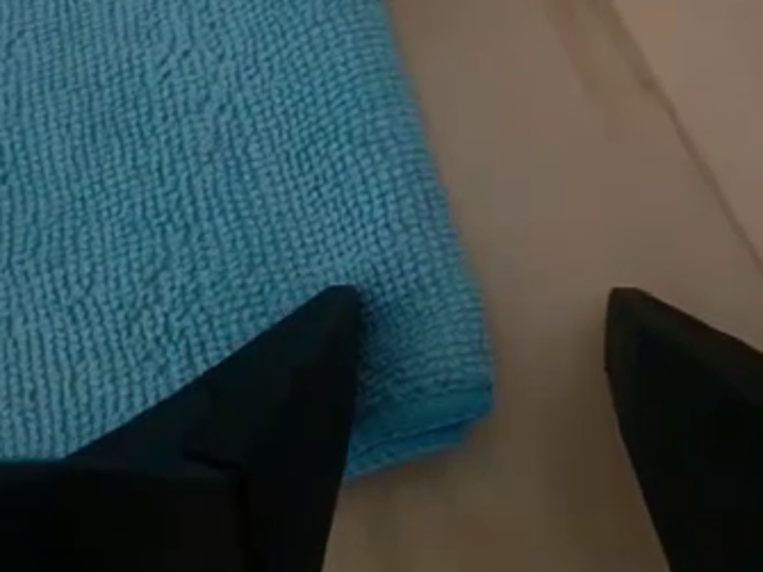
Operator: How much does the wrist need to advance for the fingertips to be even with the cloth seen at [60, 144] in cm?
Robot: 2.0
Operator: left/right + up/down from the gripper's centerline to the cloth
I need it in cm. Count left and down as positive.
Robot: (7.0, -2.3)
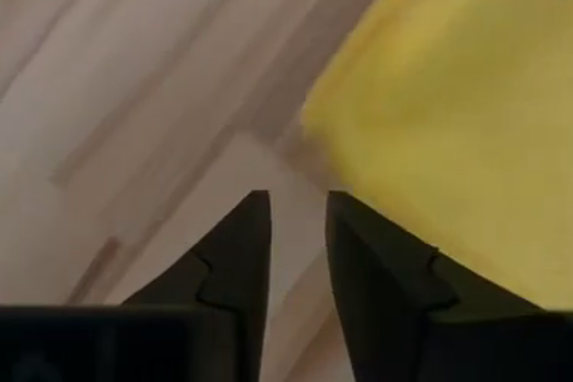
Operator: How much does the wrist need to advance for the fingertips to be even with the yellow towel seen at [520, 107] in cm?
Robot: 3.2
Operator: left/right + up/down from the gripper's centerline to the yellow towel
I need it in cm. Count left and down as positive.
Robot: (-6.2, -1.7)
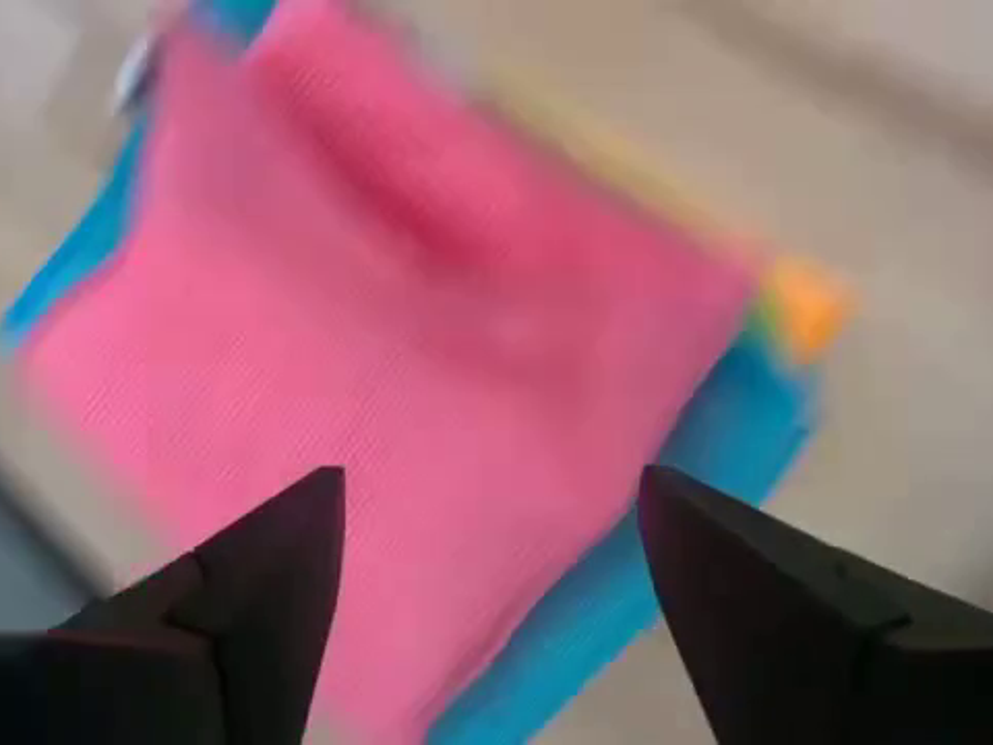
Operator: How much does the wrist need to advance for the fingertips to be even with the pink towel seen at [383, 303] in cm?
Robot: 7.4
Operator: left/right + up/down from the gripper's centerline to the pink towel
I need it in cm. Positive means left and down.
Robot: (2.6, -1.2)
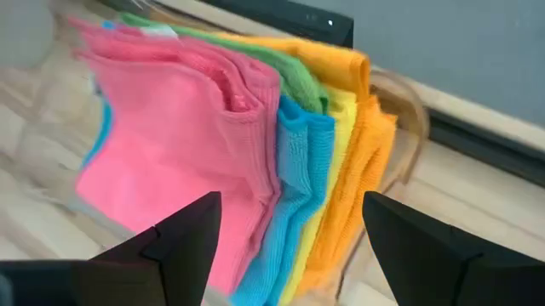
Operator: How much does the wrist need to advance for the fingertips to be even with the yellow towel seen at [341, 110] in cm?
Robot: 6.2
Operator: left/right + up/down from the gripper's centerline to the cloth seen at [305, 131]
I need it in cm. Positive means left and down.
Robot: (-0.7, -1.7)
